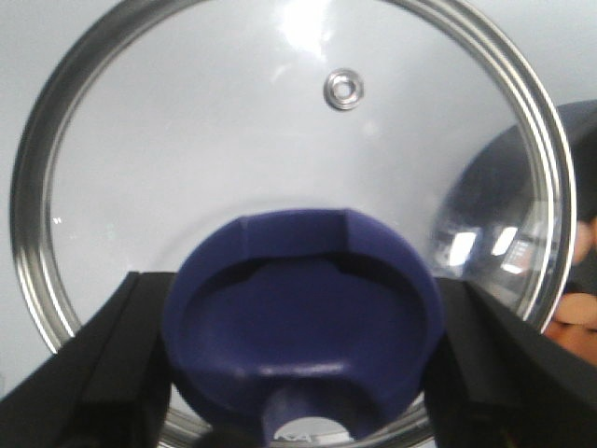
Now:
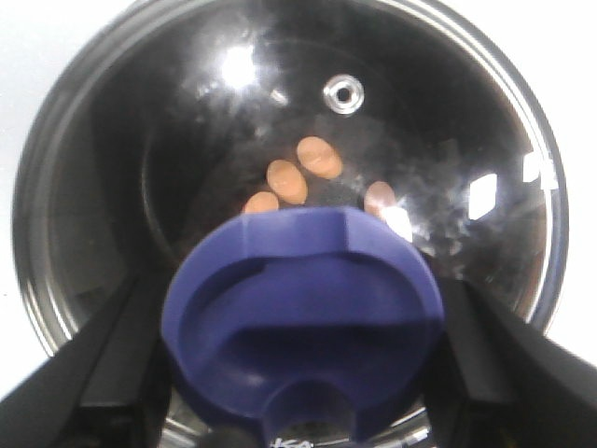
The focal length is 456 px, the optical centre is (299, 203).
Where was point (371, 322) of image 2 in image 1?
moved
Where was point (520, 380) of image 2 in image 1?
on the gripper
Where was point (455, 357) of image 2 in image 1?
on the gripper
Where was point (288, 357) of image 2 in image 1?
moved
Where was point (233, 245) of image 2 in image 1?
moved
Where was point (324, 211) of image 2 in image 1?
moved
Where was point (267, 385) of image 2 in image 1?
moved
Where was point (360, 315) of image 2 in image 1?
moved
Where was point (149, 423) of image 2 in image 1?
on the gripper
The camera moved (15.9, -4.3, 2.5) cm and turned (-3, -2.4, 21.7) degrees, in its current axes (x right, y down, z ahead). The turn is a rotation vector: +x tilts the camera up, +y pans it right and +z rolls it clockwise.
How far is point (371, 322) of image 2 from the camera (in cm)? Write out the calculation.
Match in image 1: it moved, so can't triangulate
Depth ≈ 8.7 cm
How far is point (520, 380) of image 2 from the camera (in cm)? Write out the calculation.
Match in image 1: it moves with the camera, so can't triangulate
Depth ≈ 7.8 cm
